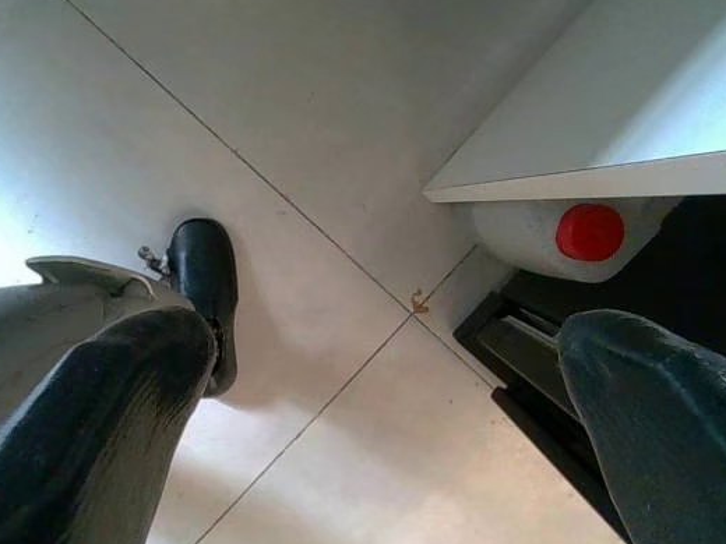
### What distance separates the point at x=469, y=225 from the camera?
approx. 25.6in

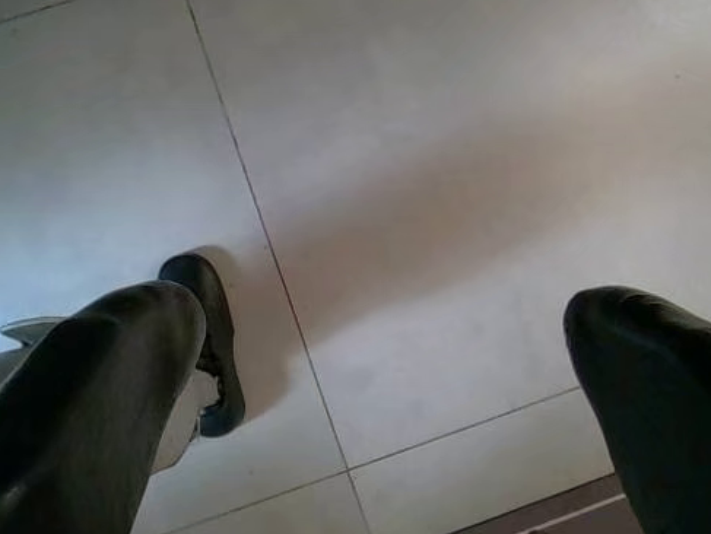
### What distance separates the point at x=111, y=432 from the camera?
approx. 2.8in

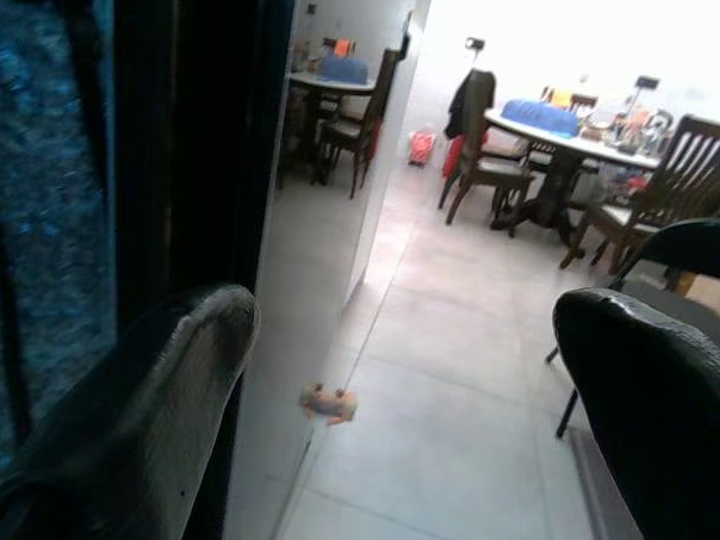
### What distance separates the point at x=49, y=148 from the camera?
approx. 10.0in

